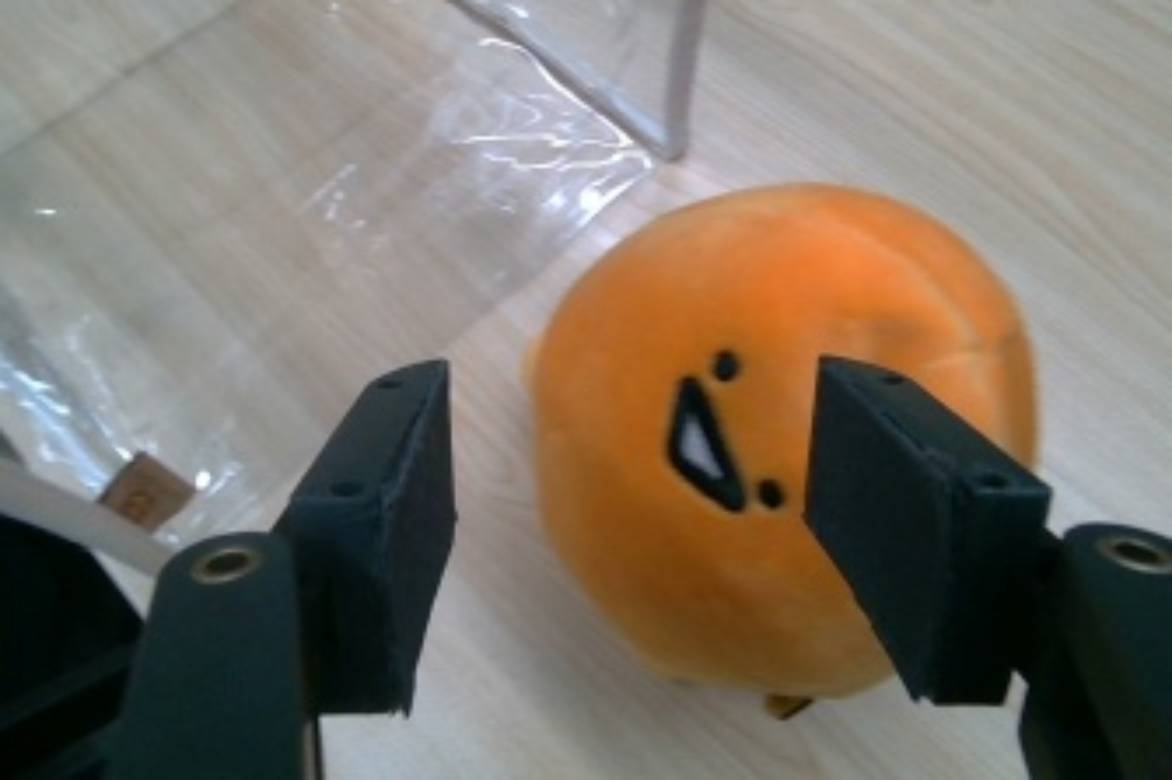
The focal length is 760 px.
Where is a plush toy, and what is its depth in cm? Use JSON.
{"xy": [785, 274], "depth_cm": 15.3}
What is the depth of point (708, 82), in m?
0.32
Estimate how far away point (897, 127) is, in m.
0.31
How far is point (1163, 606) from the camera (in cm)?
5.9
